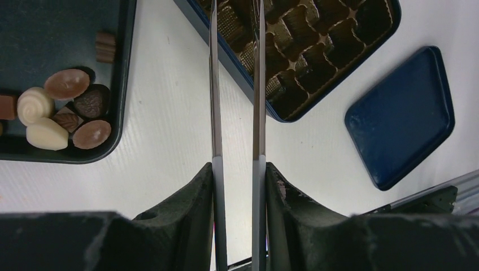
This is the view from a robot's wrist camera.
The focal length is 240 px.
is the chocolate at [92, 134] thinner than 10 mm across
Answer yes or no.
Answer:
No.
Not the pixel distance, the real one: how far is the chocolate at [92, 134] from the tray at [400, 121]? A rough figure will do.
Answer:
433 mm.
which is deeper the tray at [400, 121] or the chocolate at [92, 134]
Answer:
The tray.
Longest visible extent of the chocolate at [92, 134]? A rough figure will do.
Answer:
38 mm.
